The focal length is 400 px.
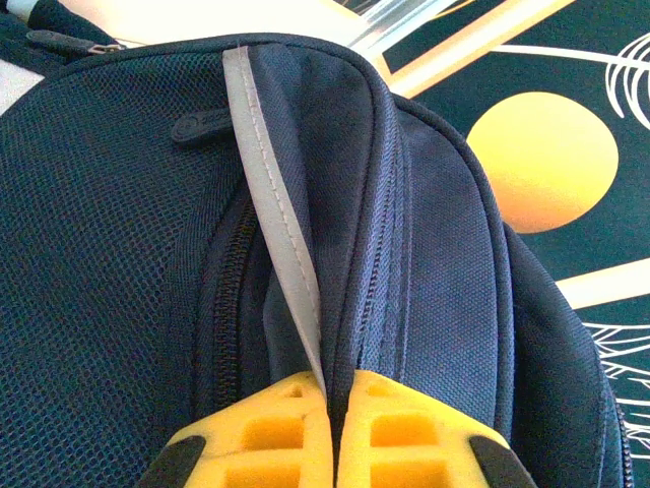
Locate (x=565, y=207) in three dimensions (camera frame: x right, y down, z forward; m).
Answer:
(0.305, -0.049, 0.503)

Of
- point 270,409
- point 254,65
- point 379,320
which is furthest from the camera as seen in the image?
point 254,65

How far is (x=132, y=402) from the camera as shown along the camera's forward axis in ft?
0.358

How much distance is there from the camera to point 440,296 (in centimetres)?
12.1

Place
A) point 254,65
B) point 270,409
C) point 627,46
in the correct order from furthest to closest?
point 627,46 → point 254,65 → point 270,409

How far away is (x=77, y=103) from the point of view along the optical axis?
14.3 centimetres

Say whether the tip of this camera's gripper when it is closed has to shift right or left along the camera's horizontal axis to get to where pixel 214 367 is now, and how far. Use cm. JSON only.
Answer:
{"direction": "left", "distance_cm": 2.9}

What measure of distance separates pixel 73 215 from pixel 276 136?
7.4 centimetres

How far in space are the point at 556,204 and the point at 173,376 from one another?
52.9 cm

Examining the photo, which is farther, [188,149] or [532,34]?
[532,34]

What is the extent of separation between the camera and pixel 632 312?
49.3 cm

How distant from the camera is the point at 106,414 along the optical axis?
10.9 centimetres

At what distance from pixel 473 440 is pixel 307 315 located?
0.040m

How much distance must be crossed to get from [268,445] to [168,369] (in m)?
0.051

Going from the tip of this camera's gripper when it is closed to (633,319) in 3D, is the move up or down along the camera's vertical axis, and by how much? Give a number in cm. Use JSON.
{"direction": "down", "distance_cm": 5.7}

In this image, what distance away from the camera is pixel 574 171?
0.488 metres

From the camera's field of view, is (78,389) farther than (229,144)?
No

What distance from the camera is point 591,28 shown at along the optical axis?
0.447 metres

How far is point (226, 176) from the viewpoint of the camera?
0.130m

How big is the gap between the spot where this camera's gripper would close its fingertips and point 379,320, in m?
0.021

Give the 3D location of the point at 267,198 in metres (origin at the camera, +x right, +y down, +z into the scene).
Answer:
(-0.014, -0.012, 0.098)

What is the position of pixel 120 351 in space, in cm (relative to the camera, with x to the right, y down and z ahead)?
(-5.8, 3.0, 11.4)

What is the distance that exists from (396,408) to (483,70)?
54.2 centimetres

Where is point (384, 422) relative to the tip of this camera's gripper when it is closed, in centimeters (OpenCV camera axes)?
(0.9, -0.3, -2.3)

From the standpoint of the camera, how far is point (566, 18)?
456 mm

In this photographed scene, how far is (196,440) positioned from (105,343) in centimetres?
6.9
